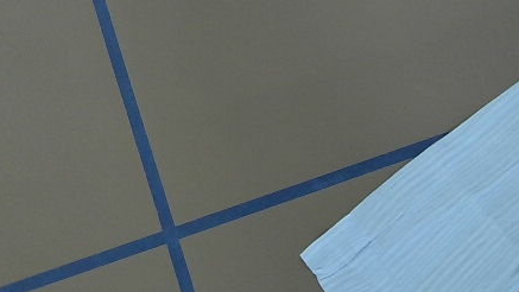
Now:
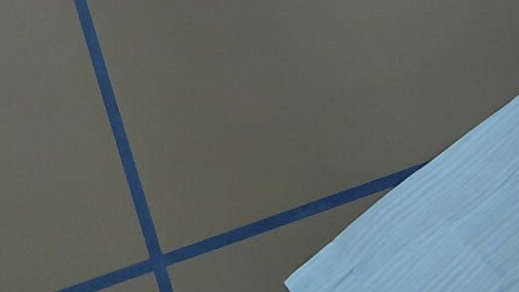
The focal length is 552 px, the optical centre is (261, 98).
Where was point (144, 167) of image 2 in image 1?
[156, 138]
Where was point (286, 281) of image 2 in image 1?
[303, 254]
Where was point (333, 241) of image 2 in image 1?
[350, 213]
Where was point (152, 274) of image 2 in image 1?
[165, 247]
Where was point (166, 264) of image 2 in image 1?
[179, 236]
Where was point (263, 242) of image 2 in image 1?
[278, 214]
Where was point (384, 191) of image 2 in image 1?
[402, 162]
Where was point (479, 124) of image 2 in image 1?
[501, 93]
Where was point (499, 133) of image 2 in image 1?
out of view
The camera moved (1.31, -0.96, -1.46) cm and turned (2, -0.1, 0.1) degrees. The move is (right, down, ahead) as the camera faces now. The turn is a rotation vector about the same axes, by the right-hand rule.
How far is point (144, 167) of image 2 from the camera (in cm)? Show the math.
Match in image 1: (156, 138)
Lens distortion: small
Corrected for the turn = (156, 138) rotated by (-2, 0.1, -0.1) degrees = (157, 158)
Disparity in x = 157 - 144 = 13 px
Pixels from centre = 157 - 261 = -104 px
Depth = (focal length · move right - pixels from centre · move ahead) / disparity = (552 · 1.31 - (-104) · (-1.46)) / 13 = (723.12 - 151.84) / 13 = 571.28 / 13 = 43.9 cm
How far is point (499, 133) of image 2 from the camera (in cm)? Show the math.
Match in image 1: out of view, so can't triangulate
Estimated depth ≈ 44.6 cm
